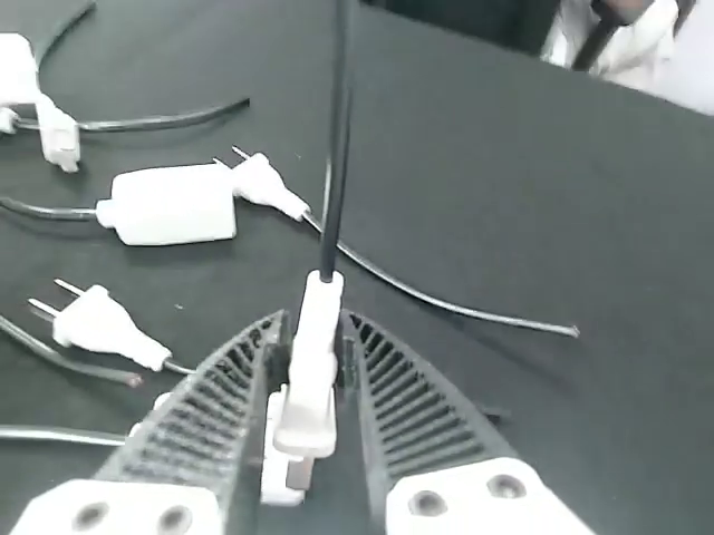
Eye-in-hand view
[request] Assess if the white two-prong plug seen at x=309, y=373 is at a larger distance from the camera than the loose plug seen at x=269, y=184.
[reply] No
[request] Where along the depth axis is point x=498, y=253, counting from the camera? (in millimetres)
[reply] 227 millimetres
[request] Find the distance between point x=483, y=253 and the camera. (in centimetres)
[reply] 22.6 centimetres
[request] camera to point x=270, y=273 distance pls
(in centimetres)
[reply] 20.8 centimetres
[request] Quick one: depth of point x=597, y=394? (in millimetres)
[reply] 192 millimetres
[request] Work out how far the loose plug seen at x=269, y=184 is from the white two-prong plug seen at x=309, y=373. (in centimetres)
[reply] 12.5 centimetres
